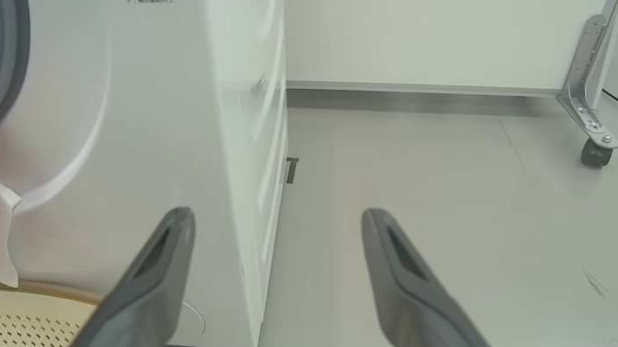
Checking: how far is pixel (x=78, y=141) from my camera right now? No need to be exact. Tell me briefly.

Somewhere near 327 mm.

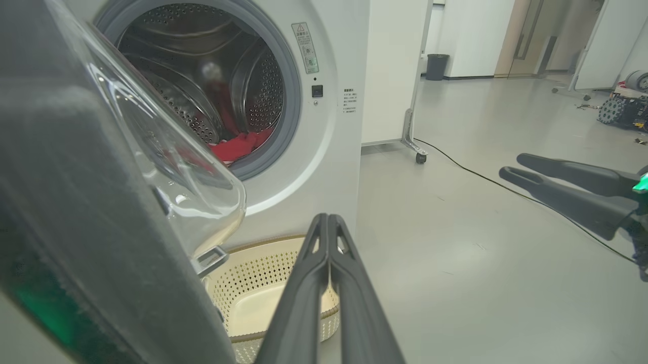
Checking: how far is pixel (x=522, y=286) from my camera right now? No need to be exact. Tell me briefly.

Somewhere near 626 mm.

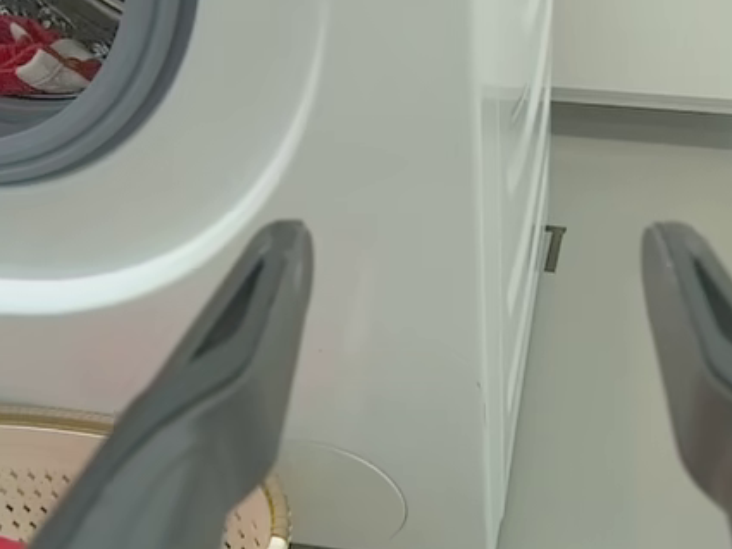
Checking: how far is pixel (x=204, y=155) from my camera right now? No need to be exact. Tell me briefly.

Somewhere near 423 mm.

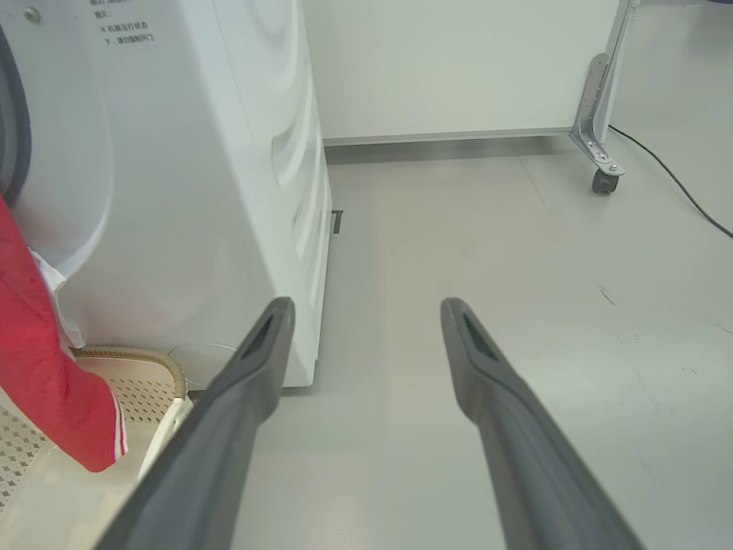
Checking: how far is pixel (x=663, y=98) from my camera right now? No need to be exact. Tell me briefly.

Somewhere near 1173 mm.

